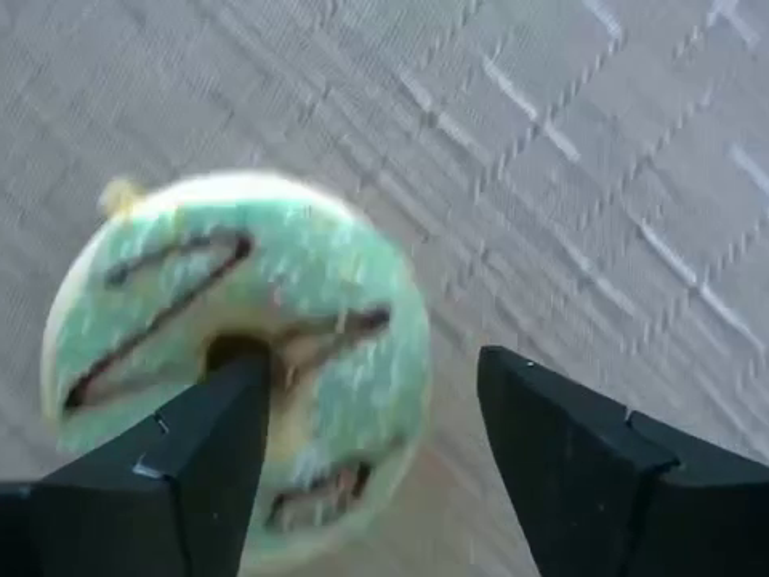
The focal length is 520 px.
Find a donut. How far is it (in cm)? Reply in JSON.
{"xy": [233, 263], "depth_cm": 9.9}
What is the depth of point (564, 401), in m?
0.079
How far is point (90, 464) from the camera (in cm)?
6.0
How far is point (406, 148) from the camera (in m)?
0.125
